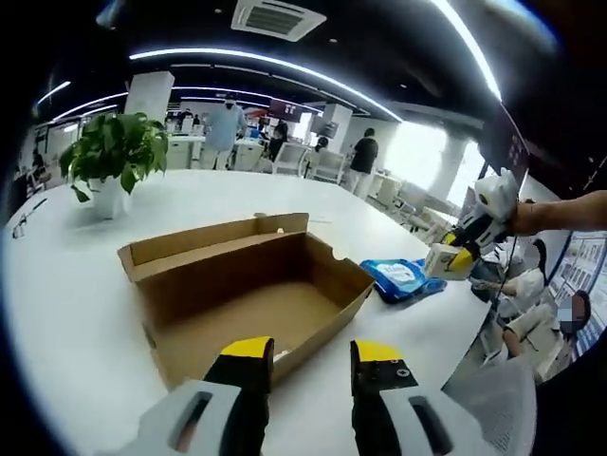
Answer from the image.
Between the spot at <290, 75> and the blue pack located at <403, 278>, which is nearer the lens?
Looks like the blue pack located at <403, 278>.

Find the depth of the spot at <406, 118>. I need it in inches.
About 148.6 inches.

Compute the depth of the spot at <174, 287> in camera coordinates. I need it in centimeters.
Roughly 19.8 centimeters.

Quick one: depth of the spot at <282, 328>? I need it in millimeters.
270 millimeters, roughly.

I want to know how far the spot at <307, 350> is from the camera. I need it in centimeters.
Around 21.0 centimeters.

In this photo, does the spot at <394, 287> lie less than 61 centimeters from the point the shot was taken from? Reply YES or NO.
YES

